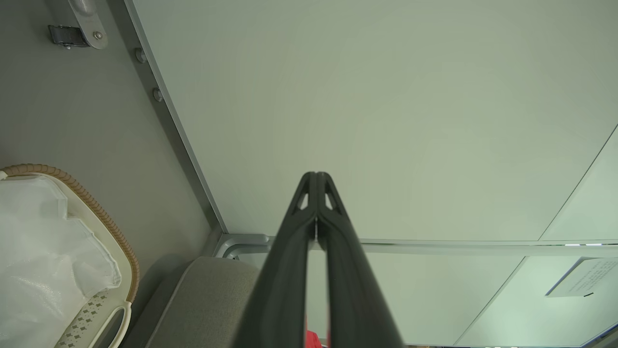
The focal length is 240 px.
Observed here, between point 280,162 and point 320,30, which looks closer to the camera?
point 320,30

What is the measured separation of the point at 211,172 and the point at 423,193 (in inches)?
25.43

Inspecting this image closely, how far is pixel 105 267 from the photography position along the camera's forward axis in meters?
0.393

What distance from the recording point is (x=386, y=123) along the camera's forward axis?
585 mm

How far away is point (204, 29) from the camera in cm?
50.2

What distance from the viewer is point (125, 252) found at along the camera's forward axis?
395mm

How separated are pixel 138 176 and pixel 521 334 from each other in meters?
1.863

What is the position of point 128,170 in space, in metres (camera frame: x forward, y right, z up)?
(0.561, -0.442, -0.011)

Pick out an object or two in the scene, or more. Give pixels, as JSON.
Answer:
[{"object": "paper notice", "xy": [584, 277]}]

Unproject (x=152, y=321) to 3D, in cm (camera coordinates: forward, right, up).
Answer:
(53.4, -37.1, -36.6)

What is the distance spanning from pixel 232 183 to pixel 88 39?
1.560 feet

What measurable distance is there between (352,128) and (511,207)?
1.806 ft

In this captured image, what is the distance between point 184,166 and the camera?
0.768 metres

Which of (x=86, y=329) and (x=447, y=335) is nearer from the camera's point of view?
(x=86, y=329)

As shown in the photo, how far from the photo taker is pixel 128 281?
407 millimetres

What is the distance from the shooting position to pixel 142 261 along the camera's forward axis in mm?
594

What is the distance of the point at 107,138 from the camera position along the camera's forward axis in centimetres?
51.0
